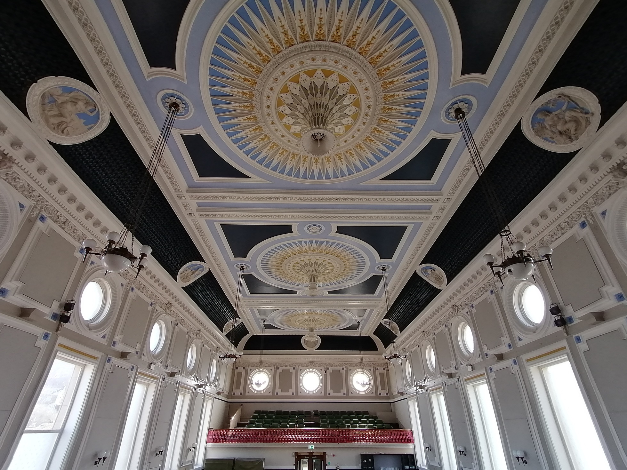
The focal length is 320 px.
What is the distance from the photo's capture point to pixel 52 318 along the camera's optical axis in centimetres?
553

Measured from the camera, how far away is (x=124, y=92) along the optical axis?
17.0 feet

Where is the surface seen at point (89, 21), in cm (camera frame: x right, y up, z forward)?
(-293, 279, 422)

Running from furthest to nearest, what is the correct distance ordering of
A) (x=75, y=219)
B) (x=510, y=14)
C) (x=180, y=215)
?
1. (x=180, y=215)
2. (x=75, y=219)
3. (x=510, y=14)

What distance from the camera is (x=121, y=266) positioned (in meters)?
4.14

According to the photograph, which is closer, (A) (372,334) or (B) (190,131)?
(B) (190,131)

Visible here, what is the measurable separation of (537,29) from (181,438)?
49.4 ft

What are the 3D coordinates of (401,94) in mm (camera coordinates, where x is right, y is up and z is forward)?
(1504, 2407, 5527)

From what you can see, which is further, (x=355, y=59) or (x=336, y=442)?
(x=336, y=442)

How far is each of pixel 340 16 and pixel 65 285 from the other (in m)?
6.37

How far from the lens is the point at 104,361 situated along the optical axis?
23.1ft

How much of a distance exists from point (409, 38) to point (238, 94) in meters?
2.82

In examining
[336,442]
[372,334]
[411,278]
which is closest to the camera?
[411,278]

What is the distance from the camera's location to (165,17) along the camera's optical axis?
444 cm

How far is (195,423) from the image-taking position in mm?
13539

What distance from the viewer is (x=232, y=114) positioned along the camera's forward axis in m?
5.87

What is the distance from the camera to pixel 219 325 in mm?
15602

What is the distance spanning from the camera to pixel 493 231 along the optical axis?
7484mm

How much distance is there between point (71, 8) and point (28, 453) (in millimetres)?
6797

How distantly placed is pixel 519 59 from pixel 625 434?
5566 millimetres

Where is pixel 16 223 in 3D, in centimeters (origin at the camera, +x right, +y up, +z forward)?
(-435, 17, 473)

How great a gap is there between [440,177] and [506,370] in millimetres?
4816

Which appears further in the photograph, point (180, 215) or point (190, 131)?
point (180, 215)
